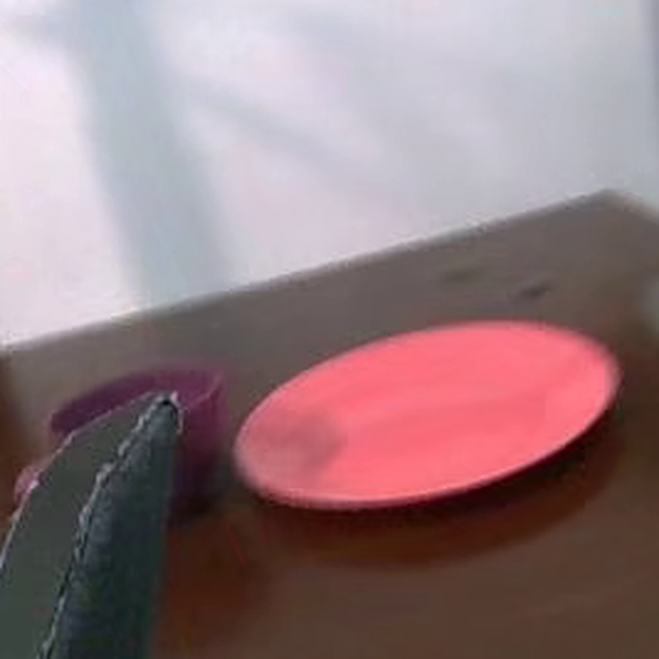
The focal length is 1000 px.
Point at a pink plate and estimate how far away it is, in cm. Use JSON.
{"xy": [438, 413], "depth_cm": 51.9}
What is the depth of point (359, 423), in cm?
53.0
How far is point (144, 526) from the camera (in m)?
0.095
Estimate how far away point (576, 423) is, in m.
0.465
